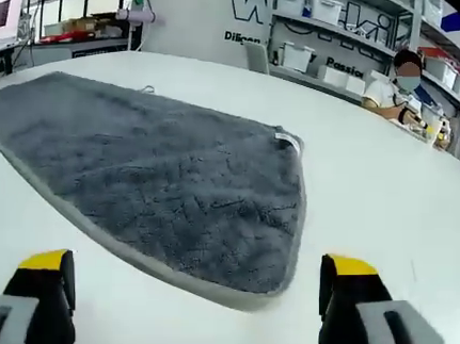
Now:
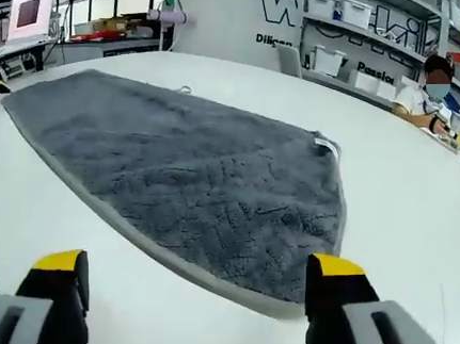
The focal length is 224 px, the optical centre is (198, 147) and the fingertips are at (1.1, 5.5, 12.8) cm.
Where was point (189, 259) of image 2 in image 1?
[146, 252]
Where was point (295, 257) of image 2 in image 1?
[252, 248]
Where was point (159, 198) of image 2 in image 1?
[119, 196]
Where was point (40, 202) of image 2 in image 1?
[9, 205]
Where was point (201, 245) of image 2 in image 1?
[157, 239]
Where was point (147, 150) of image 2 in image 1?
[109, 150]
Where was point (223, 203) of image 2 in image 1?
[180, 199]
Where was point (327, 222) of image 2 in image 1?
[285, 213]
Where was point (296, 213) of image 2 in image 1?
[252, 205]
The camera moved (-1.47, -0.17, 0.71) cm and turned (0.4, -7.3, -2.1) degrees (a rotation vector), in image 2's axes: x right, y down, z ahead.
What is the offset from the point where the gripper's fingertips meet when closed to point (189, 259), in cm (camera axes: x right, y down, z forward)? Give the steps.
Match in image 1: (146, 252)
Lens distortion: too large to triangulate
Depth by eye ~ 14.3 cm
Right of the camera ~ -0.6 cm
Down from the camera ~ 7.8 cm
Offset = (right, down, depth) - fingertips = (-0.6, 7.8, 14.3) - (1.1, 5.5, 12.8) = (-1.7, 2.3, 1.5) cm
Between the fingers? no
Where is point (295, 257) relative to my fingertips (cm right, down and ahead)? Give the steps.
Match in image 1: (252, 248)
Lens distortion: too large to triangulate
Depth by eye ~ 14.4 cm
Right of the camera ~ 7.4 cm
Down from the camera ~ 8.3 cm
Offset = (right, down, depth) - fingertips = (7.4, 8.3, 14.4) - (1.1, 5.5, 12.8) = (6.3, 2.8, 1.6) cm
Between the fingers? no
